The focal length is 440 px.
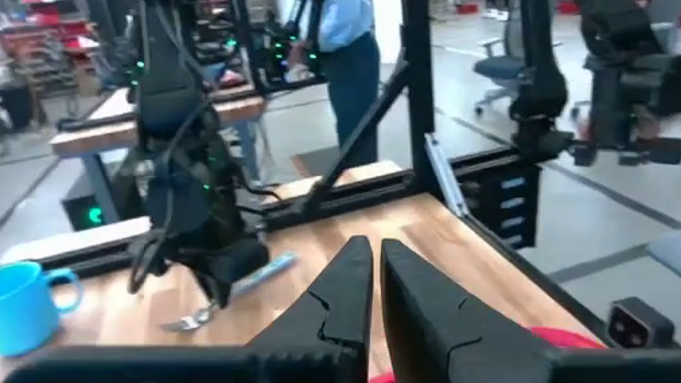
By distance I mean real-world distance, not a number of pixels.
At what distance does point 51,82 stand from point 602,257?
5.49m

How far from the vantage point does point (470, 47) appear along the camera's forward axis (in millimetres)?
4858

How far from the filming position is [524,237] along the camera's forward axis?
868mm

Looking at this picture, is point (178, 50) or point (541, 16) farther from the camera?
point (541, 16)

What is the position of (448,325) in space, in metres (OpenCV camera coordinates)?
(0.016, 0.020, 0.064)

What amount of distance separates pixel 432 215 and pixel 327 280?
25.88 inches

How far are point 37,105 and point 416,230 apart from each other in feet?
18.36

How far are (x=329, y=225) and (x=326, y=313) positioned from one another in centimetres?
67.2

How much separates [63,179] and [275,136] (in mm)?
1846

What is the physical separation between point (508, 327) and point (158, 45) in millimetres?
545

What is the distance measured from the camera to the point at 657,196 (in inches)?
87.76

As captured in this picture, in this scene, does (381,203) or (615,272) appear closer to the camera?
(381,203)

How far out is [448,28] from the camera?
5.00 meters

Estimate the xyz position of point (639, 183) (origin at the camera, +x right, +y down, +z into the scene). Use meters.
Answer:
(1.646, -0.044, 2.375)

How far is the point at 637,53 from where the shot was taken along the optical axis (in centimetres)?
59.1

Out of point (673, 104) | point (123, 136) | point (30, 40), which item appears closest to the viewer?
point (673, 104)

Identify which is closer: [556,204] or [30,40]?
[556,204]

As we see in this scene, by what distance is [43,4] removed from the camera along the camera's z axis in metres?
4.52

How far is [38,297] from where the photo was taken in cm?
54.2

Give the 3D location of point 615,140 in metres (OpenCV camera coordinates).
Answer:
(0.396, -0.074, 0.621)

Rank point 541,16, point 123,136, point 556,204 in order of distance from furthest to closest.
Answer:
point 556,204 > point 123,136 > point 541,16

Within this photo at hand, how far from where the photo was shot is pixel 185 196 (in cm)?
44.7

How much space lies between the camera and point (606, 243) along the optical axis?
195.1cm
